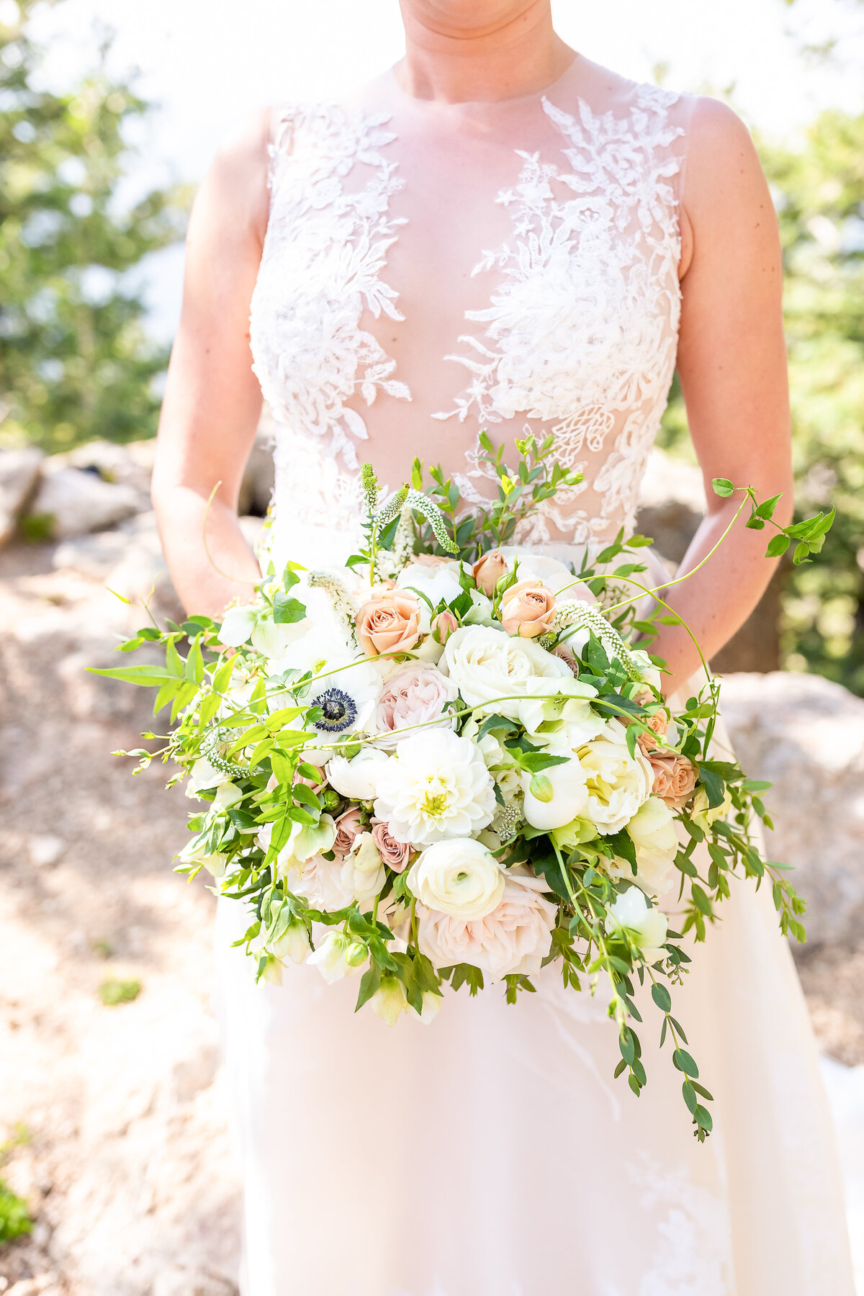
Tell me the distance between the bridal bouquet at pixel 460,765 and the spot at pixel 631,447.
About 44.6 centimeters.
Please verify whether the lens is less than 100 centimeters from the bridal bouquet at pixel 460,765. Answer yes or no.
Yes.
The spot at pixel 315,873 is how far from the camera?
About 77.2 centimeters.
